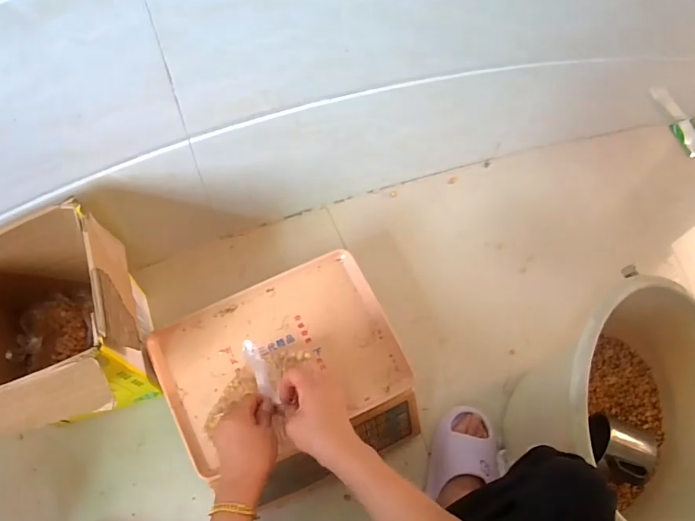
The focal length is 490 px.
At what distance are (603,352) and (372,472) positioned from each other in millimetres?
474

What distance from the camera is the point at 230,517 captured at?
408mm

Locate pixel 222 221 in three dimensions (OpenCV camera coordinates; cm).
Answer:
(-21.6, -7.0, 83.4)

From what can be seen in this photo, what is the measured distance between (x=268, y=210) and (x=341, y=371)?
1.026 feet

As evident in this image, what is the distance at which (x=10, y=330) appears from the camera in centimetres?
62.2

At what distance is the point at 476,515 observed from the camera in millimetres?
392

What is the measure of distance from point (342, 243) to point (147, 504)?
1.848ft

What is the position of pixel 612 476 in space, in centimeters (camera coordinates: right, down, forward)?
(40.2, 28.0, 57.9)

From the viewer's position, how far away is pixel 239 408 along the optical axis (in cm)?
51.3

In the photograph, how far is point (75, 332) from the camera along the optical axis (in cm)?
66.2

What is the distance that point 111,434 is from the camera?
2.252ft

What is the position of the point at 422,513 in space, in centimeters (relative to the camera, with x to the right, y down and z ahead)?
(7.6, 21.6, 38.7)

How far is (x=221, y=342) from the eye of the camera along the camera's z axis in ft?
2.182

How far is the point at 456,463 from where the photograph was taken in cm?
68.9

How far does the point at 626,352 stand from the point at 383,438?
445mm

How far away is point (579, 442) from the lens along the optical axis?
0.480 m

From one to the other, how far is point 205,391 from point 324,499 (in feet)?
0.804
